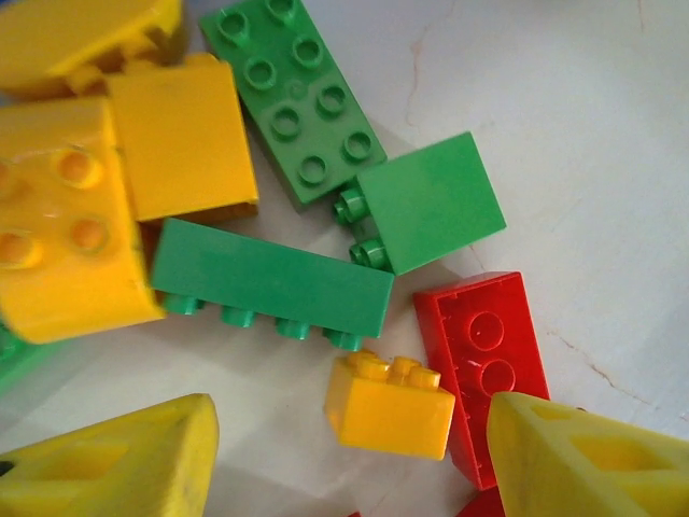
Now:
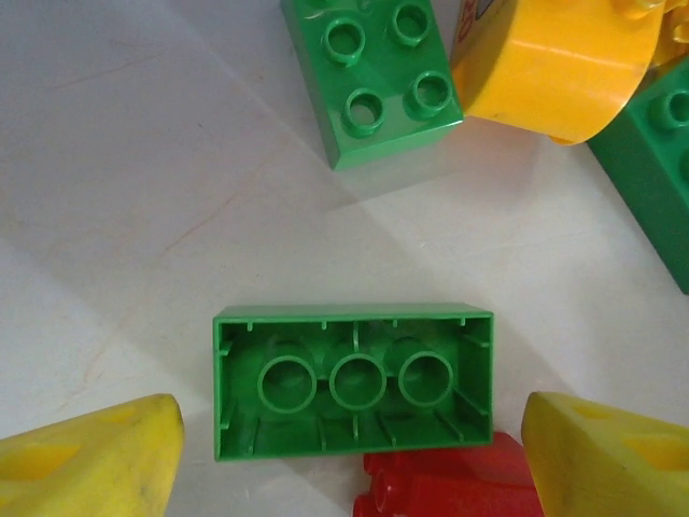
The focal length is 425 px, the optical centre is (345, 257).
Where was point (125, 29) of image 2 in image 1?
out of view
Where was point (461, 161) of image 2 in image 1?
[104, 345]
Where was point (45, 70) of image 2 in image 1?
out of view
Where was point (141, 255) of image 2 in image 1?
out of view
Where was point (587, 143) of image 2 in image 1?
hidden
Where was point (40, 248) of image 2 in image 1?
out of view
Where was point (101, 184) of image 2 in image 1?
out of view
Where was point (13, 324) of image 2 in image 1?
out of view
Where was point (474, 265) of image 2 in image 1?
hidden
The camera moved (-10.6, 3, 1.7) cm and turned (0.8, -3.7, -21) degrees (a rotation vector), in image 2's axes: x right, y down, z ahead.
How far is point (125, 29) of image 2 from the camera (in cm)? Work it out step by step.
In image 1: out of view, so can't triangulate
Estimated depth ≈ 10.8 cm
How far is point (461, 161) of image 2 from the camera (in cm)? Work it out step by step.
In image 1: (104, 345)
Lens distortion: small
With the camera's turn undone = (104, 345) rotated by (-0.8, 3.7, 21) degrees = (122, 263)
Shift in x = 122 - 461 = -339 px
Pixels from centre = 122 - 345 = -223 px
Depth = (focal length * move right - pixels from centre * move ahead) / shift = (425 * (-10.6) - (-223) * 1.7) / (-339) = (-4505 - (-379.1)) / (-339) = -4125.9 / (-339) = 12.2 cm
